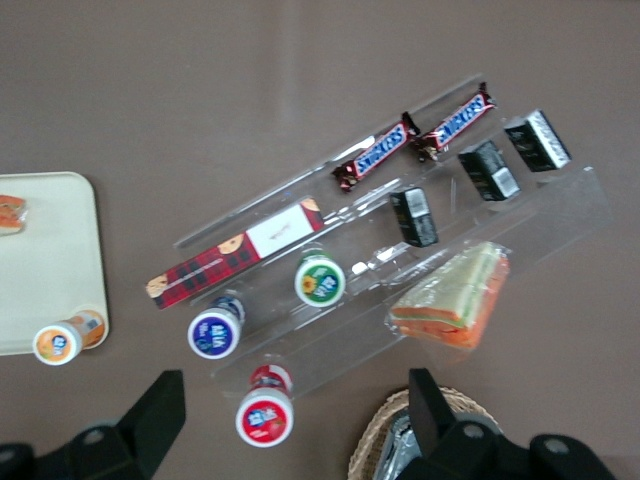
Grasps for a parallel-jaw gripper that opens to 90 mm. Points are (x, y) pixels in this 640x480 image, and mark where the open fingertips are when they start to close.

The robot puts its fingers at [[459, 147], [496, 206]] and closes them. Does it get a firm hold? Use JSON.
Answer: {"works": true}

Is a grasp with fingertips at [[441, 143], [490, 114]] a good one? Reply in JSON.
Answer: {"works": false, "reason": "misses"}

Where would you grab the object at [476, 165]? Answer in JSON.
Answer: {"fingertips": [[470, 196], [502, 149]]}

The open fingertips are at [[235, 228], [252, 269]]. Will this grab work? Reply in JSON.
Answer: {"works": true}

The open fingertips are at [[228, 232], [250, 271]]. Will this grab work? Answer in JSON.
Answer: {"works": true}

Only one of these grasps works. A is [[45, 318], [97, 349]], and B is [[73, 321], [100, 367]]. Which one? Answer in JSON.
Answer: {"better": "A", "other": "finger_hits_object"}

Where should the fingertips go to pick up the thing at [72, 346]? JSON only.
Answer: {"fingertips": [[54, 314], [84, 359]]}

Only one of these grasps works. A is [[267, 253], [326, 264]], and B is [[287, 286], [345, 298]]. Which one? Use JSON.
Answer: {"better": "B", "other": "finger_hits_object"}

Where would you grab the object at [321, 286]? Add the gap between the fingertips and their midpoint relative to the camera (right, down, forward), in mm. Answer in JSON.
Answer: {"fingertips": [[288, 285], [350, 270]], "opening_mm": 76, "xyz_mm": [-6, 44, 459]}

